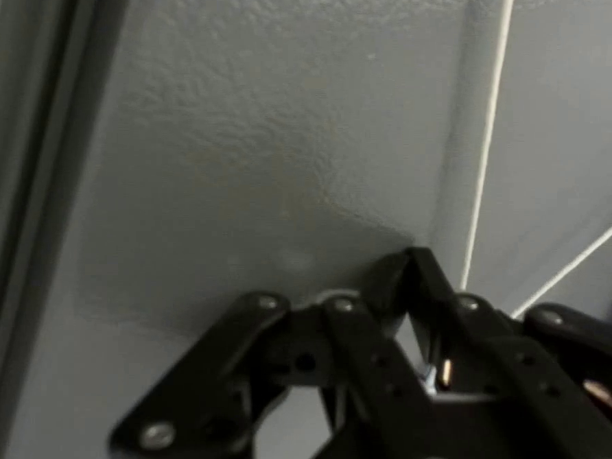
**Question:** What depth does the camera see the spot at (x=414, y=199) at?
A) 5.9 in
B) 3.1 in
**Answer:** A)

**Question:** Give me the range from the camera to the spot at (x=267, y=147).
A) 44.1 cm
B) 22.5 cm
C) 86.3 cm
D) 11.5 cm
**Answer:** D)

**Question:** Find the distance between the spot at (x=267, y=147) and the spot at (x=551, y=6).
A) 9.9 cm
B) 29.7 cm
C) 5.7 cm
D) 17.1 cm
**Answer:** A)

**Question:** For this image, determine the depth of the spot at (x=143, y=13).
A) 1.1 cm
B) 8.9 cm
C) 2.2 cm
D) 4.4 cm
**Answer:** B)

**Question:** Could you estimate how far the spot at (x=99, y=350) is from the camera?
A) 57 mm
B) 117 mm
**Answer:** B)

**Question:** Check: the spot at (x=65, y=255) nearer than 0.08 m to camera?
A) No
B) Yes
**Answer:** A)

